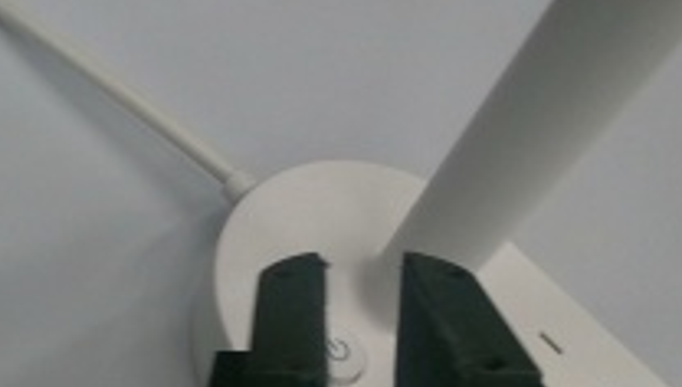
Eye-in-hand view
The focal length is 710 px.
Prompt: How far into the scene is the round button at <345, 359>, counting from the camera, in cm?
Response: That's 17 centimetres.

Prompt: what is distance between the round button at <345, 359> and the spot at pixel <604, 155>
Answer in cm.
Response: My estimate is 20 centimetres.

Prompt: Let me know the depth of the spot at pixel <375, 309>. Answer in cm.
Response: Approximately 18 centimetres.

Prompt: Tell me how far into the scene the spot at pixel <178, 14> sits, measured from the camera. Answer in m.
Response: Depth: 0.28 metres.

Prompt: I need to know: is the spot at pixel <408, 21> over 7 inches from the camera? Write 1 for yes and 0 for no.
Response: 1

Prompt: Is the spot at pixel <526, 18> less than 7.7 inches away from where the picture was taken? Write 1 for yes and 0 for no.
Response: 0

